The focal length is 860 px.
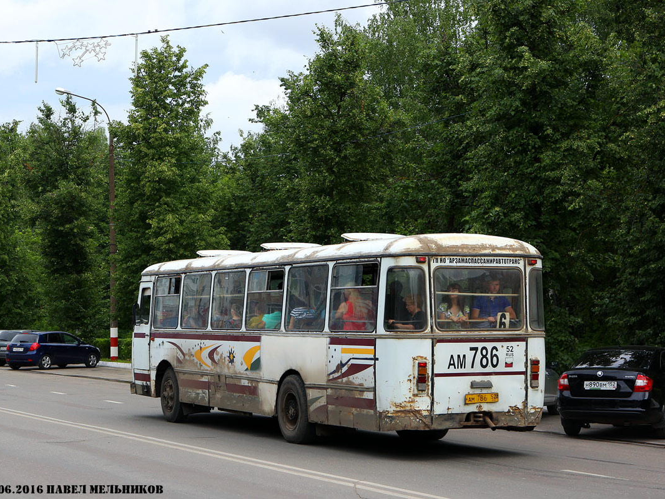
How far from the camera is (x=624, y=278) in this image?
21.6m

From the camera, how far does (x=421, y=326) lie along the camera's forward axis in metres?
11.5

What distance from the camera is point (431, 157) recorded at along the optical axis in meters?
32.0

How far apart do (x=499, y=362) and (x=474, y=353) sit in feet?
1.50

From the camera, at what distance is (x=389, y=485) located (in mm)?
9368

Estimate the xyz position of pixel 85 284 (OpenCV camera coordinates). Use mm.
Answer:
(-13044, 1849, 45847)

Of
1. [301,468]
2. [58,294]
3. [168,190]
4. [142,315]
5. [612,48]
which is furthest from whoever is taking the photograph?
[58,294]

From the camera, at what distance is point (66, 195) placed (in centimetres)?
4304

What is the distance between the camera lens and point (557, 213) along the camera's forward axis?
21.7 m

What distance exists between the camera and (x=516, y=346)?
39.7 feet

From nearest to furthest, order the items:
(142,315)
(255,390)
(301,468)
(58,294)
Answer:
1. (301,468)
2. (255,390)
3. (142,315)
4. (58,294)

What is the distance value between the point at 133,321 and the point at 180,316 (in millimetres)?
2416

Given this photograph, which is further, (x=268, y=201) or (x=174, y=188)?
(x=268, y=201)

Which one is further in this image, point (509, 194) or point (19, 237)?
point (19, 237)

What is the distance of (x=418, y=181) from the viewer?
32963 millimetres

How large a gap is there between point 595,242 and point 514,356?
1358cm

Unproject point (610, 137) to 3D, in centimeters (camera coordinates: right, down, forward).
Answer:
(821, -332, 2542)

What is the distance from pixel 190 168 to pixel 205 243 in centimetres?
406

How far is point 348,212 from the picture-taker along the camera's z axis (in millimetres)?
34964

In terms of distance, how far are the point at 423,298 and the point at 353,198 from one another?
81.1ft

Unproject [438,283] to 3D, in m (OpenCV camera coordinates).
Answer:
(1.43, 0.46, 11.69)

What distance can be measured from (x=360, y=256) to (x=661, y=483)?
4851mm
